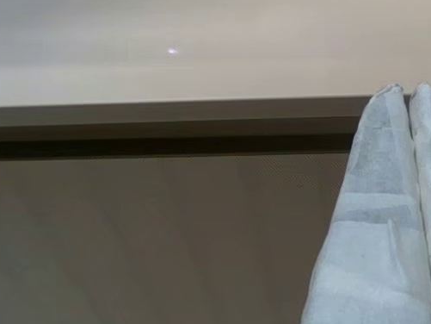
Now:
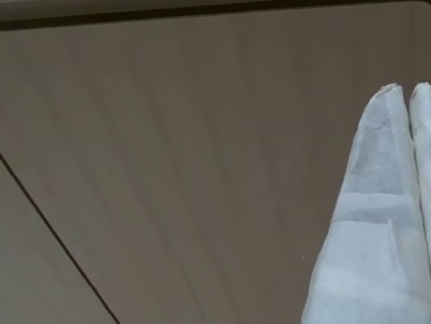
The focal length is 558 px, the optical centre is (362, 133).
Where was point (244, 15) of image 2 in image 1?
[254, 156]
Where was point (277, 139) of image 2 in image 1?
[287, 284]
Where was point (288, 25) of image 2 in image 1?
[314, 169]
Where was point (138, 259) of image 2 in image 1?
out of view
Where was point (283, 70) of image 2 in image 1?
[302, 216]
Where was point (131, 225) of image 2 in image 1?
out of view
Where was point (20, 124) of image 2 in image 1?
out of view
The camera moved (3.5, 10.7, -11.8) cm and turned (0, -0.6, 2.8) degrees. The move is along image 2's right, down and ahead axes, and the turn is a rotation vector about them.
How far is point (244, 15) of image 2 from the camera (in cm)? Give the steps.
Same point in image 1: (254, 156)
Lens distortion: small
Without the rotation = (254, 156) rotated by (0, 0.6, -2.8) degrees = (261, 161)
Parallax in y = 161 - 15 = 146 px
Pixels from centre = 161 - 133 = 28 px
Depth = (focal length * move down - pixels from centre * move ahead) / parallax = (558 * 10.7 - 28 * (-11.8)) / 146 = (5970.6 - (-330.4)) / 146 = 6301 / 146 = 43.2 cm
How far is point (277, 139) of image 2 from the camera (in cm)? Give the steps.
Same point in image 1: (287, 284)
Lens distortion: small
Without the rotation = (287, 284) rotated by (0, 0.6, -2.8) degrees = (300, 287)
Parallax in y = 287 - 139 = 148 px
Pixels from centre = 287 - 133 = 154 px
Depth = (focal length * move down - pixels from centre * move ahead) / parallax = (558 * 10.7 - 154 * (-11.8)) / 148 = (5970.6 - (-1817.2)) / 148 = 7787.8 / 148 = 52.6 cm
